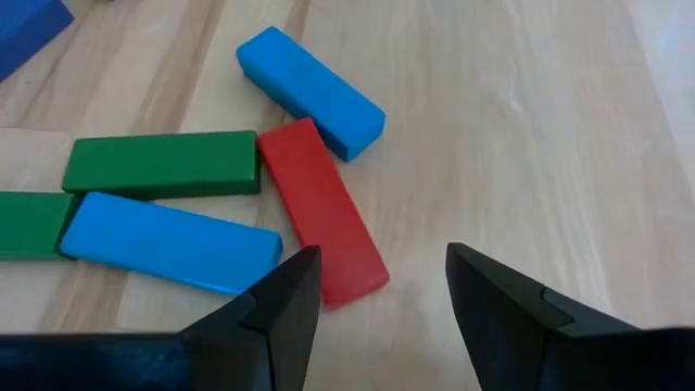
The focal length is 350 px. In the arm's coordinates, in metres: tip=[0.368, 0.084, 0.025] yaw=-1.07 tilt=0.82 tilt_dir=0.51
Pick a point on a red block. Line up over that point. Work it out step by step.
Red block: at (324, 212)
Spot straight below the gripper: (378, 272)
Gap right in the image ≈ -0.020 m
Gap up in the image ≈ 0.022 m
Image right, in the arm's axes = (cos(yaw), sin(yaw)) = (cos(-1.07), sin(-1.07)) = (0.480, -0.877)
Image up, in the arm's axes = (-sin(yaw), cos(yaw)) = (0.877, 0.480)
Move = gap right × image right + gap up × image up = -0.020 × (0.480, -0.877) + 0.022 × (0.877, 0.480) = (0.010, 0.028) m
Goal = tip + move = (0.368, 0.084) + (0.010, 0.028) = (0.378, 0.112) m
Length of the move = √(0.010² + 0.028²) = 0.030 m
Already lined up (within 0.02 m)? 0.030 ≥ 0.02, so no
